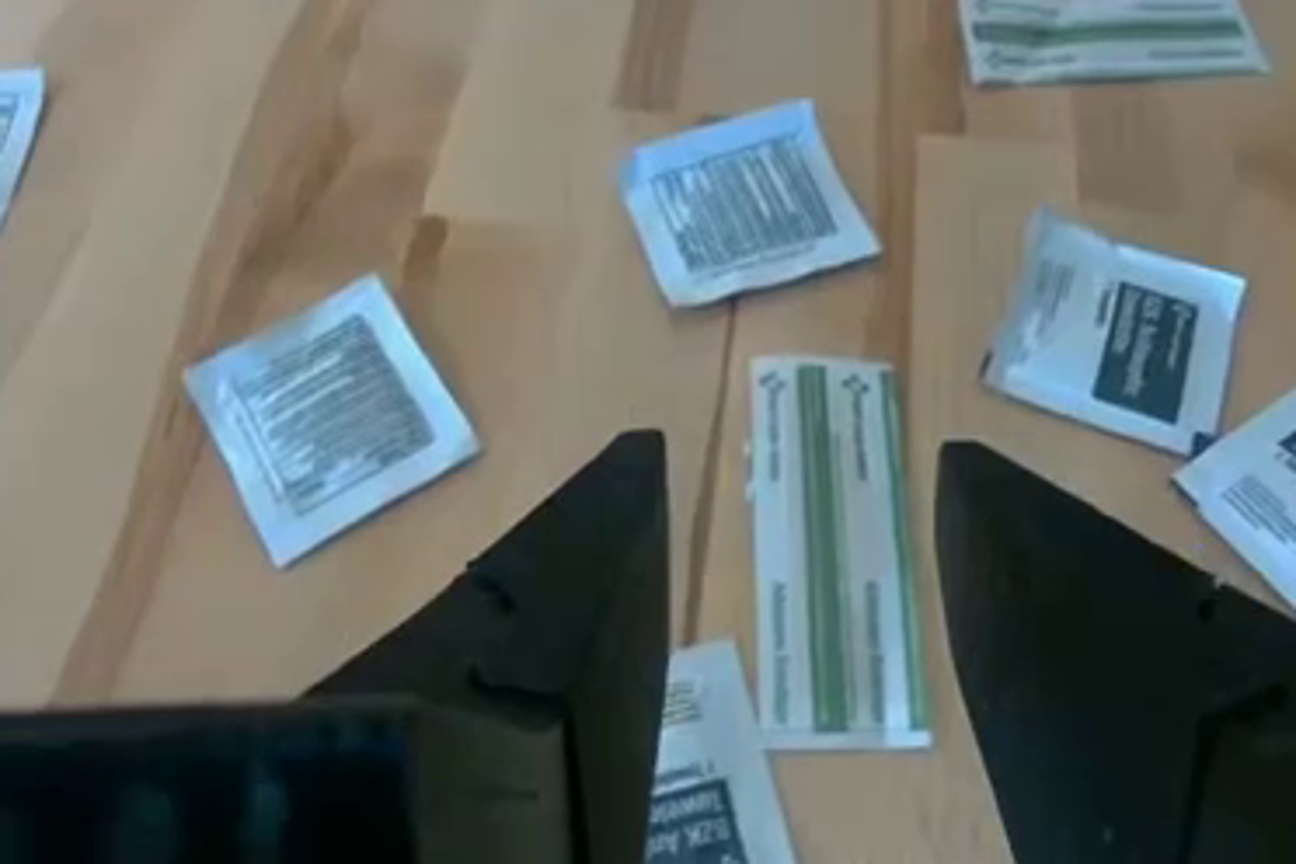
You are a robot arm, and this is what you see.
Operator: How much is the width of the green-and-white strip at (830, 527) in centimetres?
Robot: 3.4 cm
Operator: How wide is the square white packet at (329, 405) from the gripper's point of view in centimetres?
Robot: 5.0 cm
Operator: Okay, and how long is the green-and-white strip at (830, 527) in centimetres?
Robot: 8.8 cm
